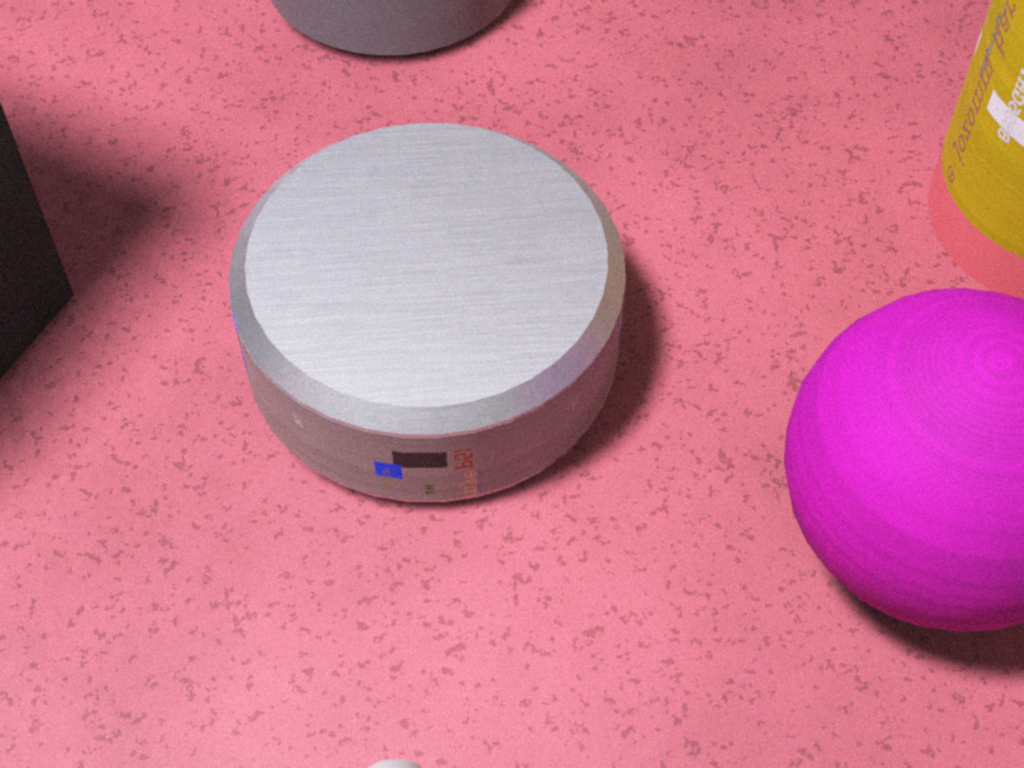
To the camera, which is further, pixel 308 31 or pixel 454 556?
pixel 308 31

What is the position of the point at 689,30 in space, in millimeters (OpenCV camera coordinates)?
(48, -96, 416)

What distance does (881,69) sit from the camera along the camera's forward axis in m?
0.41

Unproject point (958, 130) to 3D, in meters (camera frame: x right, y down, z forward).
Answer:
(0.103, -0.058, 0.354)

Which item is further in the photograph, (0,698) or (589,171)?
(589,171)

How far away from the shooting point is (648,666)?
12.27 inches

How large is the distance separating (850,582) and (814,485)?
2.1cm

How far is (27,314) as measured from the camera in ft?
1.14

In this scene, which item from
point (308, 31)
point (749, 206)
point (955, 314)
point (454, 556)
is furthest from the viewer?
point (308, 31)

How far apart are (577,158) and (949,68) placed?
0.10 metres

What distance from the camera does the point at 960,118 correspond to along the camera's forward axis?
35.3 centimetres

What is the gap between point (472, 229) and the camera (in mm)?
331

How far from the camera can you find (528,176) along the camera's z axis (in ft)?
1.11

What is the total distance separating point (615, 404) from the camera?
1.140ft

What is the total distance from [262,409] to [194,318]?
38mm

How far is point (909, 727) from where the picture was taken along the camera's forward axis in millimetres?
305

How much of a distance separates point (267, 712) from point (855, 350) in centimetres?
13.5

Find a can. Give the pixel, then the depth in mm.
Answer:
[429, 310], 318 mm
